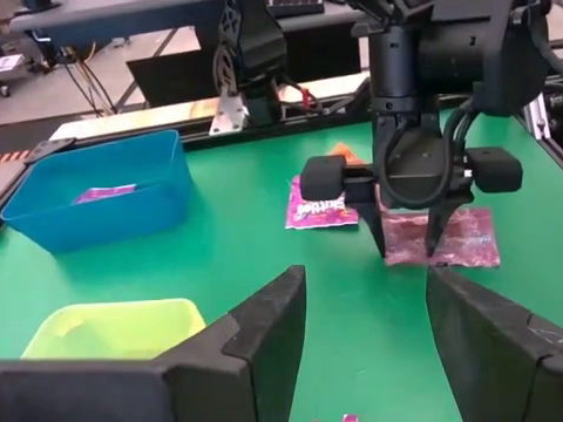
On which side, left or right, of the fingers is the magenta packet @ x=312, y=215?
left
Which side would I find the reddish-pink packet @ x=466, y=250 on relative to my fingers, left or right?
right
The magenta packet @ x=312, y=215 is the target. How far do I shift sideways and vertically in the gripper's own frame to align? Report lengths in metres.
left by 0.034 and down by 0.091
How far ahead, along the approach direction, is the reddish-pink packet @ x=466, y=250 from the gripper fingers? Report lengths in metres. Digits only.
0.238
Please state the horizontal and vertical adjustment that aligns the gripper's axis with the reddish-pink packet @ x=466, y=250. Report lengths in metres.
right by 0.119 and down by 0.103
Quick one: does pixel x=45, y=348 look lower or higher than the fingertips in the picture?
lower
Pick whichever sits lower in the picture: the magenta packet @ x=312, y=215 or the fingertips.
the fingertips
